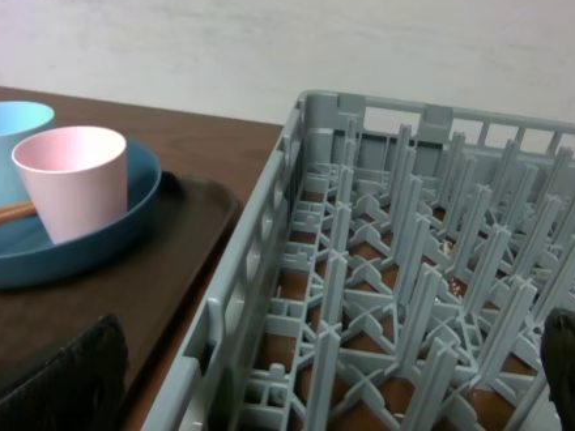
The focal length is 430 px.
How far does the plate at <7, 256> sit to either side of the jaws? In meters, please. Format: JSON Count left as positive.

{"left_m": 0.202}

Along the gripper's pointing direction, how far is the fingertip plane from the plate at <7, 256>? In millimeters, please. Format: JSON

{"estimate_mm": 153}

